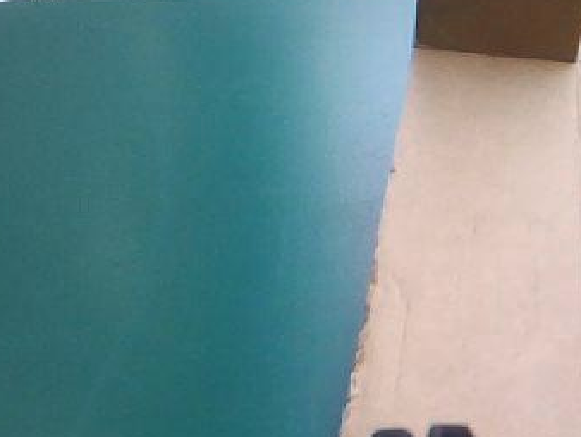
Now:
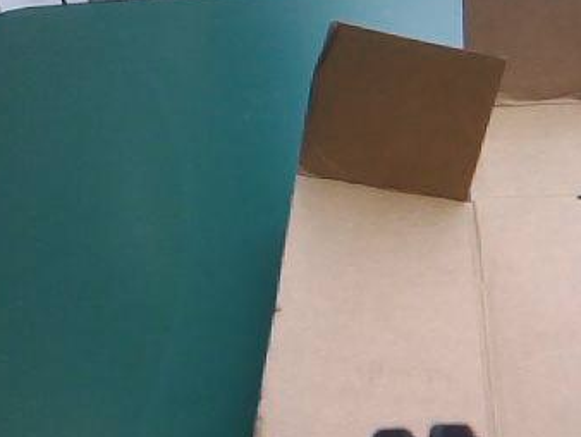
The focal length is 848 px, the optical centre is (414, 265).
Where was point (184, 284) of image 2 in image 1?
[160, 238]
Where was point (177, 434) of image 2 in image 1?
[149, 366]
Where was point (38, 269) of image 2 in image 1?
[15, 223]
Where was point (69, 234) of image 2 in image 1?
[47, 194]
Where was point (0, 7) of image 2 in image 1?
out of view
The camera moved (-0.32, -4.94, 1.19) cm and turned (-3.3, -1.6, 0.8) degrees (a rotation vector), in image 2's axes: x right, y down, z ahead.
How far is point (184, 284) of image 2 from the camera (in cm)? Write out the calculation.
Same point in image 1: (160, 238)
Lens distortion: small
Corrected for the turn = (160, 238) rotated by (3.3, 1.6, -0.8) degrees = (184, 193)
Parallax in y = 193 - 284 = -91 px
Pixels from centre = 193 - 265 = -72 px
Depth = (focal length * move down - pixels from centre * move ahead) / parallax = (848 * (-4.94) - (-72) * 1.19) / (-91) = (-4189.12 - (-85.68)) / (-91) = -4103.44 / (-91) = 45.1 cm
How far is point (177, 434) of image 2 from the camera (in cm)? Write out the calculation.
Same point in image 1: (149, 366)
Lens distortion: small
Corrected for the turn = (149, 366) rotated by (3.3, 1.6, -0.8) degrees = (177, 320)
Parallax in y = 320 - 434 = -114 px
Pixels from centre = 320 - 265 = 55 px
Depth = (focal length * move down - pixels from centre * move ahead) / parallax = (848 * (-4.94) - 55 * 1.19) / (-114) = (-4189.12 - 65.45) / (-114) = -4254.57 / (-114) = 37.3 cm
